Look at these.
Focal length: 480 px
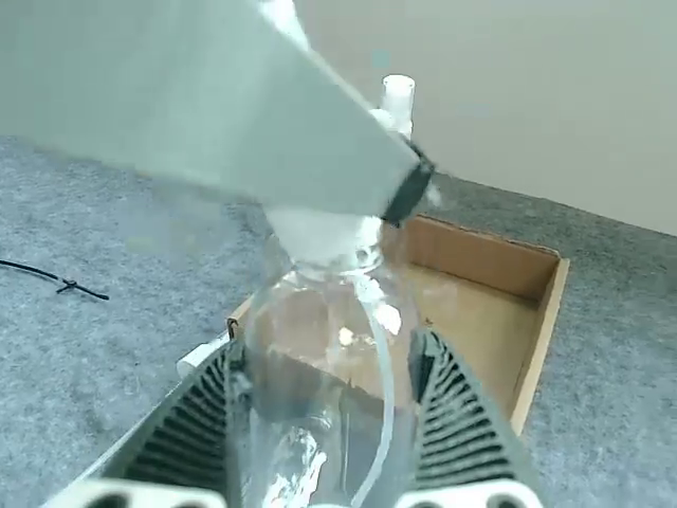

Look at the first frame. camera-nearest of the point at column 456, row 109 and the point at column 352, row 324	the point at column 352, row 324
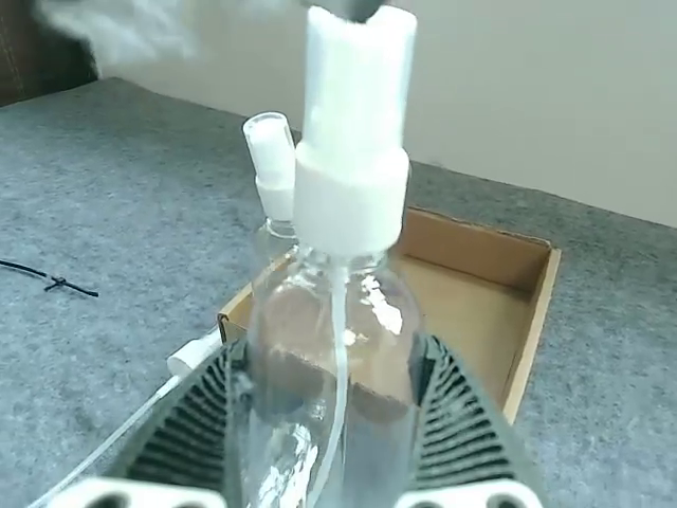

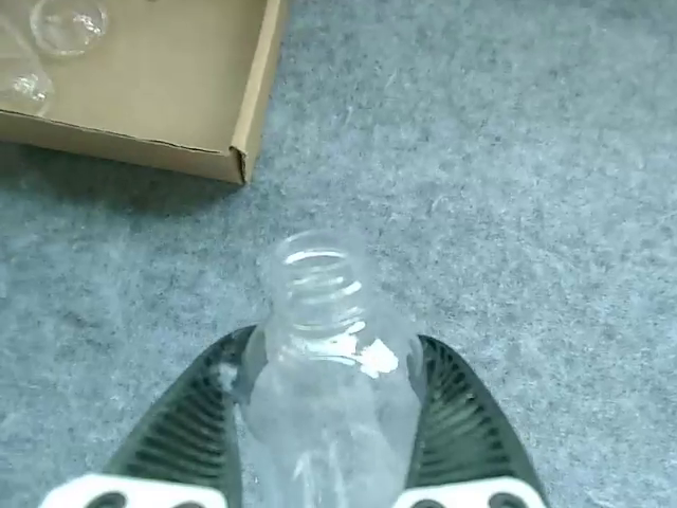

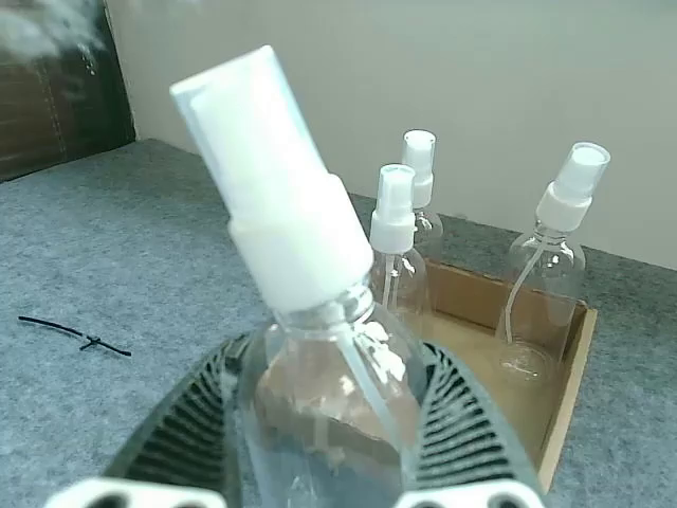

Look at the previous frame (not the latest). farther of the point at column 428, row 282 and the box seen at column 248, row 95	the point at column 428, row 282
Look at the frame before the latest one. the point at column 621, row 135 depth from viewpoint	26.0 cm
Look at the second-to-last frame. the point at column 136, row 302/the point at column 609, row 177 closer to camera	the point at column 136, row 302
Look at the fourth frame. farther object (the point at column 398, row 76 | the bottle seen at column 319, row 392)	the point at column 398, row 76
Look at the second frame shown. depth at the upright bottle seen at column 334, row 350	10.1 cm
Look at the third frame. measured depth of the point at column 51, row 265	21.4 cm
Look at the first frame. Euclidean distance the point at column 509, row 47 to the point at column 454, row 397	39.2 cm
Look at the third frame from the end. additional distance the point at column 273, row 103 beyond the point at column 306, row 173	47.2 cm
